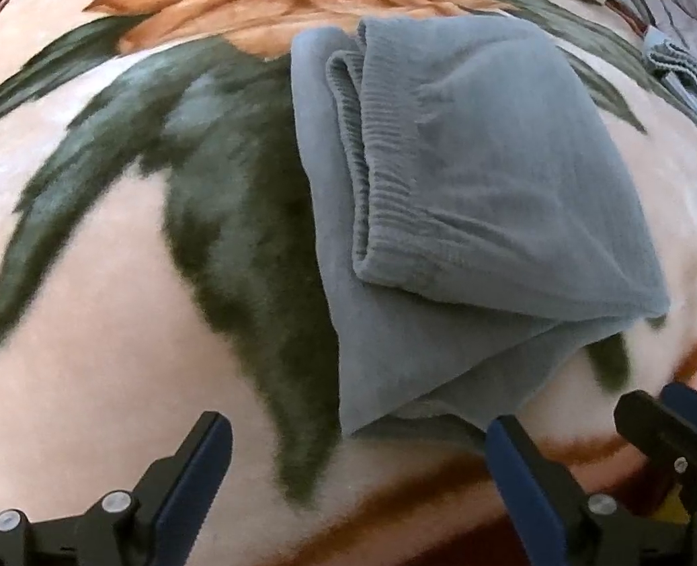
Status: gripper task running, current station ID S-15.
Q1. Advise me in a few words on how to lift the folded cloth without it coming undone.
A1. Support it from underneath, keeping it level.

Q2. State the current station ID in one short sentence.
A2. The current station ID is S-15.

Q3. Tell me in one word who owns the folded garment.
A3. Unknown

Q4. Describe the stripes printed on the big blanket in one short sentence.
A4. The blanket isn't striped; it has a large floral and leaf pattern.

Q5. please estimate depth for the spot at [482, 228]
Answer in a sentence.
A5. Its depth is about 13.8 centimetres.

